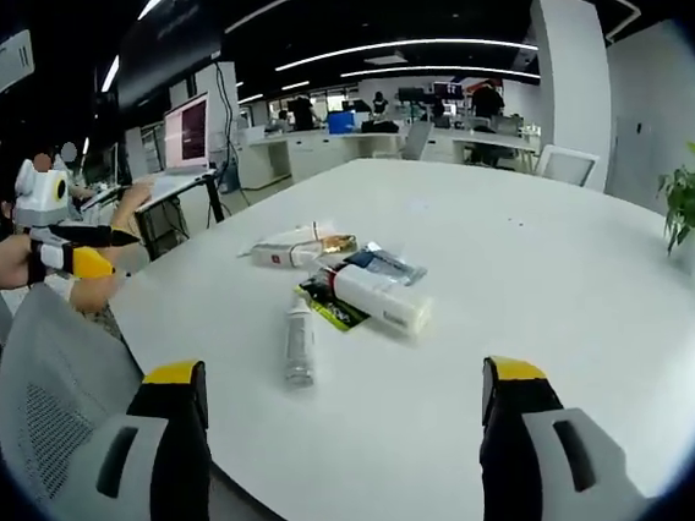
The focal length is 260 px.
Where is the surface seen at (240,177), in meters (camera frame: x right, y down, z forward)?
(-1.622, -1.241, 3.544)

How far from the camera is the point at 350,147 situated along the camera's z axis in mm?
2677

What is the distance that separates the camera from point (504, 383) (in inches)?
3.04

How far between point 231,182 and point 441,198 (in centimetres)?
378.9

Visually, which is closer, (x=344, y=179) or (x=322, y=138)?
(x=344, y=179)

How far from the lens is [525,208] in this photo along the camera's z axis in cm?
54.2

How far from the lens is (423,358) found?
0.804 feet

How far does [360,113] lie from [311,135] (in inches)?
26.88

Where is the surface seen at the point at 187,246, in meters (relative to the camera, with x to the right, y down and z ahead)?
(-0.388, -0.031, 0.544)

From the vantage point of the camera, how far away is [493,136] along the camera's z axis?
2344 mm

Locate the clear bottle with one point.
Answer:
[296,340]

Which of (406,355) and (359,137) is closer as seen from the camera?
(406,355)

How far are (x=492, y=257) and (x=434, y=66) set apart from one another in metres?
6.394

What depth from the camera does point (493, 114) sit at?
3.078m

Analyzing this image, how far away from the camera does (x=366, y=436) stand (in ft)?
0.598

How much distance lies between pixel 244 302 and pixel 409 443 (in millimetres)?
285

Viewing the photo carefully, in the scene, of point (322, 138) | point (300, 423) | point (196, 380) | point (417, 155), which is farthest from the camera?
point (322, 138)

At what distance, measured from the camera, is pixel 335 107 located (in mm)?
5177
